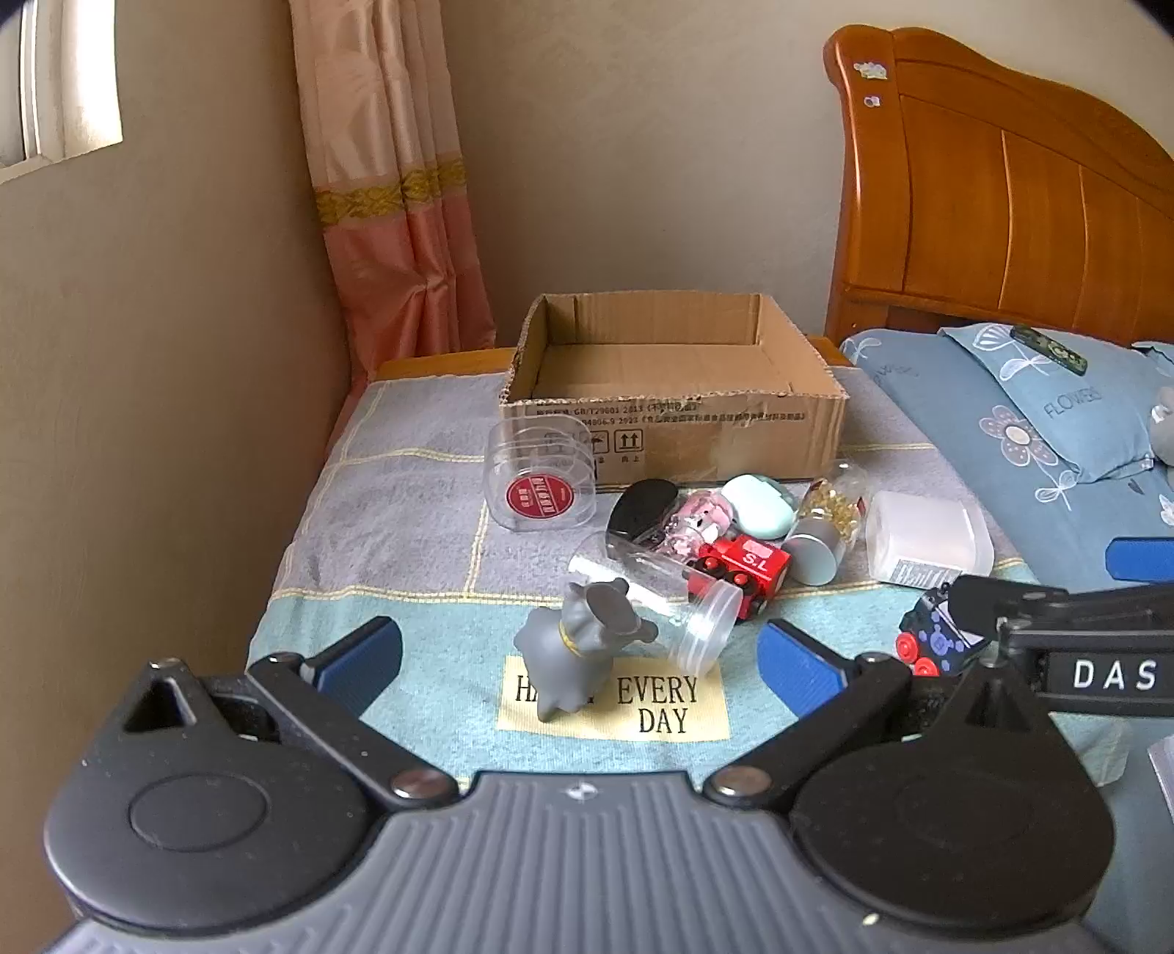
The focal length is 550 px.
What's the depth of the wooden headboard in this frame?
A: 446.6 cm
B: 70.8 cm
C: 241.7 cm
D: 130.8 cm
B
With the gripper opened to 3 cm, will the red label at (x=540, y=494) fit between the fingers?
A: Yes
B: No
B
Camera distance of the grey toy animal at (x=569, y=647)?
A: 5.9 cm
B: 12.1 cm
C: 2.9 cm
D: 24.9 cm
D
